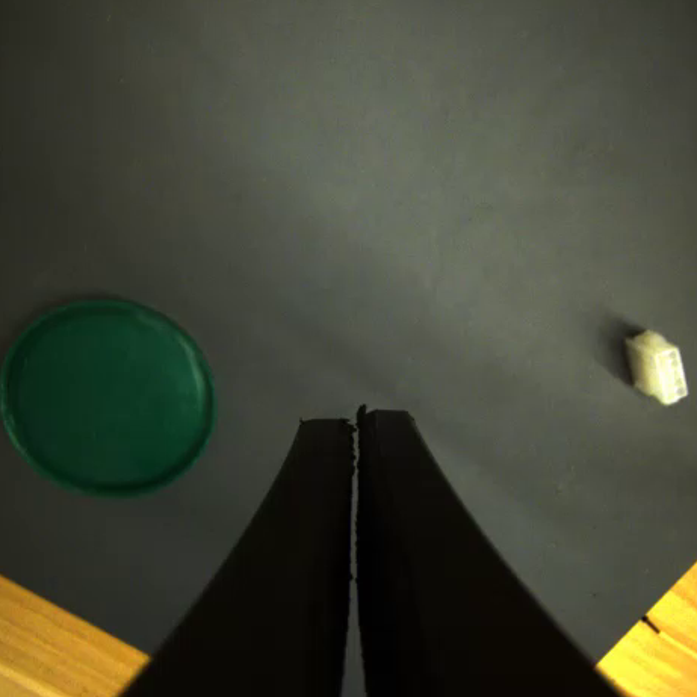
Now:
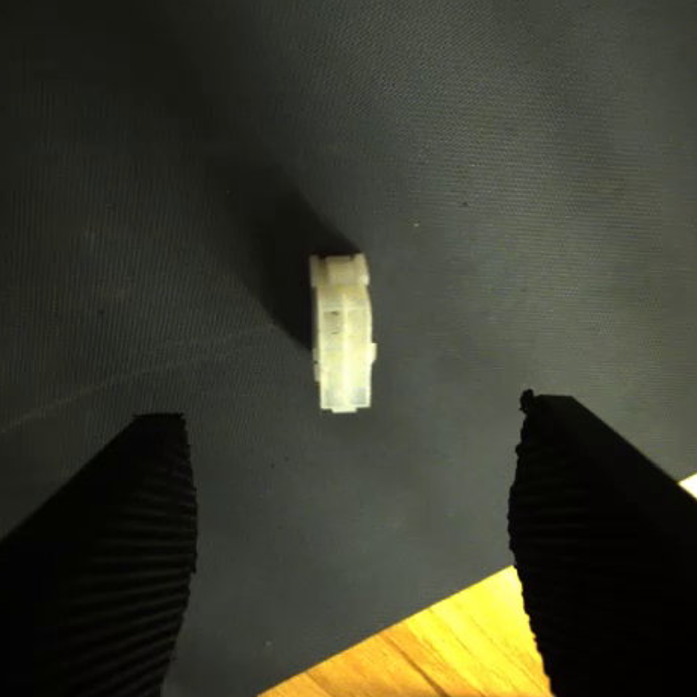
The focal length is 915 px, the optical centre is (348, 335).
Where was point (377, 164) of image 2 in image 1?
[686, 331]
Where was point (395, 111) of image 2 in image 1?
[688, 302]
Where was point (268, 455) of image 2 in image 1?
[668, 513]
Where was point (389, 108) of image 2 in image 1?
[684, 302]
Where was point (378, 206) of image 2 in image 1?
[692, 352]
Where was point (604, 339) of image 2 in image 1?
out of view
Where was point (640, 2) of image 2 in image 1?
out of view
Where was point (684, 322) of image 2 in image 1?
out of view
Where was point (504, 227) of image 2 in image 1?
out of view
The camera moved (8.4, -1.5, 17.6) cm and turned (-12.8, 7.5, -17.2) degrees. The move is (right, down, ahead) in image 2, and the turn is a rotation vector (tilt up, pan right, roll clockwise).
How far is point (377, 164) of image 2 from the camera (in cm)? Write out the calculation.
In image 1: (686, 331)
Lens distortion: small
With the camera's turn undone = (686, 331) rotated by (12.8, -7.5, 17.2) degrees = (577, 212)
Parallax in x = 577 - 377 = 200 px
Pixels from centre = 577 - 348 = 229 px
Depth = (focal length * move right - pixels from centre * move ahead) / parallax = (915 * 8.4 - 229 * 17.6) / 200 = (7686 - 4030.4) / 200 = 3655.6 / 200 = 18.3 cm
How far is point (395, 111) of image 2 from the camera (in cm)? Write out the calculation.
In image 1: (688, 302)
Lens distortion: small
With the camera's turn undone = (688, 302) rotated by (12.8, -7.5, 17.2) degrees = (589, 185)
Parallax in x = 589 - 395 = 194 px
Pixels from centre = 589 - 348 = 241 px
Depth = (focal length * move right - pixels from centre * move ahead) / parallax = (915 * 8.4 - 241 * 17.6) / 194 = (7686 - 4241.6) / 194 = 3444.4 / 194 = 17.8 cm
